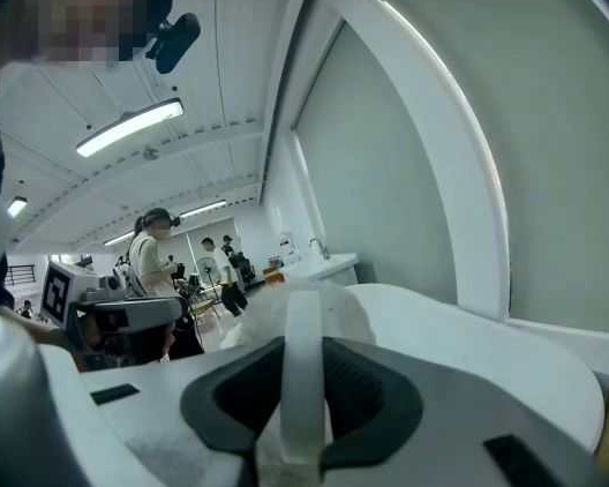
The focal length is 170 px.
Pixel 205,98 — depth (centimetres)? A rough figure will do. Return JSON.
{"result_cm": 145}
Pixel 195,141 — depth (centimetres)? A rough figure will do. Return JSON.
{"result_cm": 190}
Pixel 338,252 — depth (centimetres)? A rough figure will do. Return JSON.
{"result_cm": 195}
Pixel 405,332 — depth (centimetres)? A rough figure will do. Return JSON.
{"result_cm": 75}
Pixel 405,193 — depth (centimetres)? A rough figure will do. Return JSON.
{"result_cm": 93}
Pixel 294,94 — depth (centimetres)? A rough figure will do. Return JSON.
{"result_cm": 155}
